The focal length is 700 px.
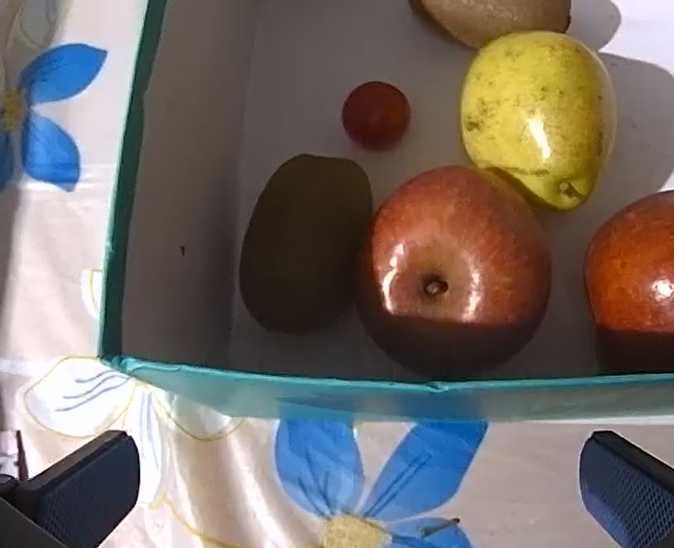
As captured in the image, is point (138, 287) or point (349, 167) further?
point (349, 167)

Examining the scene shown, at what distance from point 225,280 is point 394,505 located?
0.344ft

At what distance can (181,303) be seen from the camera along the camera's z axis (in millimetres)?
213

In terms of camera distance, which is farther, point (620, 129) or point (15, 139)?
point (15, 139)

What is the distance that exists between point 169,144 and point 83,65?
0.486 ft

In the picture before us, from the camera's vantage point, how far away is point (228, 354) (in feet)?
0.853

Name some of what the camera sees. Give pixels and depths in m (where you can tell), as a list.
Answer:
- tablecloth (384,530): 0.239 m
- teal box (588,377)

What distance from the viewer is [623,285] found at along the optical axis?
20.0 cm

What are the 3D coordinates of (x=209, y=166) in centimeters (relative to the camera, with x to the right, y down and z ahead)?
(-4.6, -3.9, 24.6)

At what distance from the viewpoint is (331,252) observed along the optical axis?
0.780 feet

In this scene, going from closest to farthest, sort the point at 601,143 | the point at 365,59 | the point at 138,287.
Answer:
the point at 138,287 → the point at 601,143 → the point at 365,59

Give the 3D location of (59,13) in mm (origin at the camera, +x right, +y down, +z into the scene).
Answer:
(-147, -137, 329)

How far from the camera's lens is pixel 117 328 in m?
0.163

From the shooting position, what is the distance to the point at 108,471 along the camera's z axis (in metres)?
0.120

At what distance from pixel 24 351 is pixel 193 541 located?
10.9 cm

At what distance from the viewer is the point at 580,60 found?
0.713ft

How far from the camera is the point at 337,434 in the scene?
0.252 m

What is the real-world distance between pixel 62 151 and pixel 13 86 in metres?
0.056
